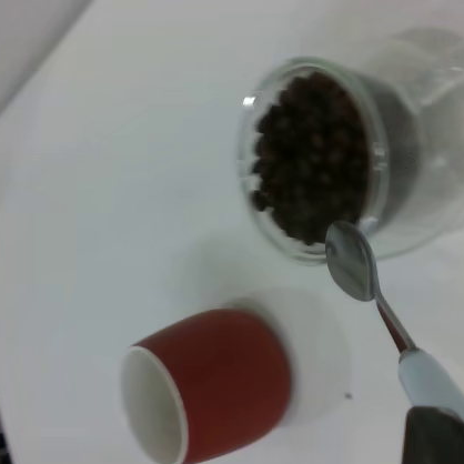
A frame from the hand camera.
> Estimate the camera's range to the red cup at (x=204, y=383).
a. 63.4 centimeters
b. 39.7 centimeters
b
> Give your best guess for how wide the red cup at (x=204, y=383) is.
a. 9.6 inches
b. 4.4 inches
b
